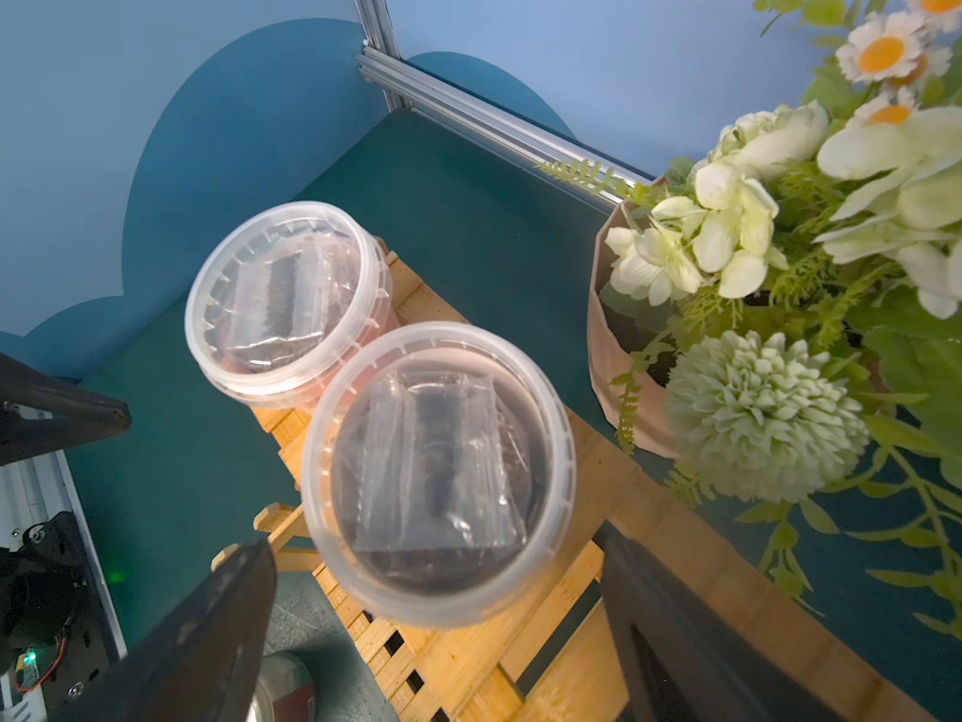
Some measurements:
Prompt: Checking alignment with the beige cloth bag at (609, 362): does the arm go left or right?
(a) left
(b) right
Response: (b) right

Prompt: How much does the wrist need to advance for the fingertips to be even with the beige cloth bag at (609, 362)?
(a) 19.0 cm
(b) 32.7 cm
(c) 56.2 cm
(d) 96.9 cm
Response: (a) 19.0 cm

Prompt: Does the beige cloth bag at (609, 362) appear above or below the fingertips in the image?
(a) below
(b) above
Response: (b) above

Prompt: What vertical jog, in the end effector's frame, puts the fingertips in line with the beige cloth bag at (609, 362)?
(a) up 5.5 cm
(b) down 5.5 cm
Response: (b) down 5.5 cm

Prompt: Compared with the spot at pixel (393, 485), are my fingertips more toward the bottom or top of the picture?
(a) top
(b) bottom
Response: (b) bottom

